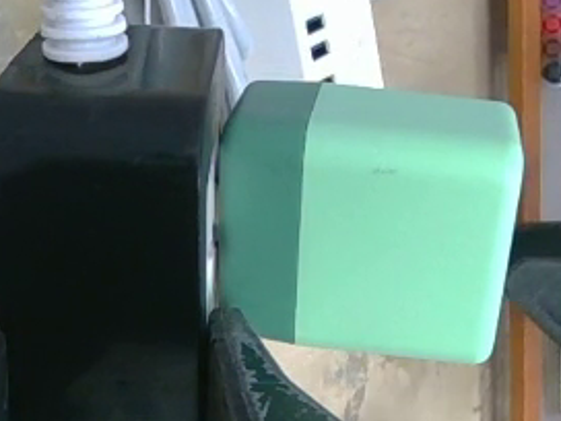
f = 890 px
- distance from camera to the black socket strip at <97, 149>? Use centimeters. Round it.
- 11 cm
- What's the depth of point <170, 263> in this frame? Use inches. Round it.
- 5 in
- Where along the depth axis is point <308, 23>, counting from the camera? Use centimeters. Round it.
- 31 cm
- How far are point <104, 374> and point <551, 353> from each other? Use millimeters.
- 456 mm
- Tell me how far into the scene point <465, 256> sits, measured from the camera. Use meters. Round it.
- 0.14 m
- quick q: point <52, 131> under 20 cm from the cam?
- Yes
